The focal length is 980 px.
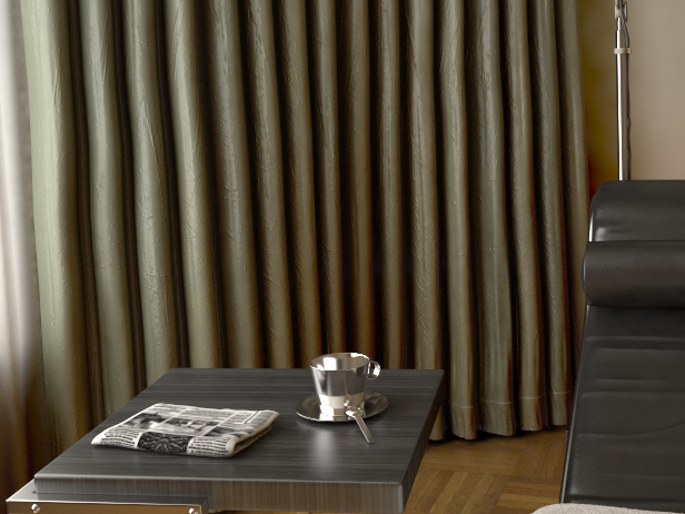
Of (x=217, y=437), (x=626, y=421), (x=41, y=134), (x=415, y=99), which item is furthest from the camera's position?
(x=415, y=99)

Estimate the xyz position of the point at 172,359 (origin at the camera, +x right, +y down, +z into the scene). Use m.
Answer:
(-0.40, 0.24, 2.39)

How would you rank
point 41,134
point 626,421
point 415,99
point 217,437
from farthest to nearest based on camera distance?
point 415,99 > point 41,134 > point 626,421 > point 217,437

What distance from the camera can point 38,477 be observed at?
56.4 inches

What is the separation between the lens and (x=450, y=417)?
2864 mm

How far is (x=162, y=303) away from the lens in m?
2.36

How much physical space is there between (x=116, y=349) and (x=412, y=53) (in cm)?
107

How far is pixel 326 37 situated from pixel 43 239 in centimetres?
83

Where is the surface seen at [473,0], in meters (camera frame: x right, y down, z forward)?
(0.36, -0.71, 2.66)

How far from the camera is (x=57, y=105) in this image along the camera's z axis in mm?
2221

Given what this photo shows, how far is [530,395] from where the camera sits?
111 inches

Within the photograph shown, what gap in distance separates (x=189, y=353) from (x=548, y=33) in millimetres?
1311

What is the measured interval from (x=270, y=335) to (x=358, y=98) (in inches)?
25.6

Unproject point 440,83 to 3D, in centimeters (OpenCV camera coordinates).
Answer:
(27, -48, 268)

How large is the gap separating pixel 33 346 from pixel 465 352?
3.72 ft

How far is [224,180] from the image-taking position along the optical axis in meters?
2.40

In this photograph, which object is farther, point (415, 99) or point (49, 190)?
point (415, 99)

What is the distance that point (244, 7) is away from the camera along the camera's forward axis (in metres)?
2.39

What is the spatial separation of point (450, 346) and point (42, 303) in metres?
1.11

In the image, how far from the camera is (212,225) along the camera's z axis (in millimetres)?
2451

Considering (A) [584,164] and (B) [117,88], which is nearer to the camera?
(B) [117,88]

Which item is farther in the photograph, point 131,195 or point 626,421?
point 131,195

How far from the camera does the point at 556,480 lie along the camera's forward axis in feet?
8.40
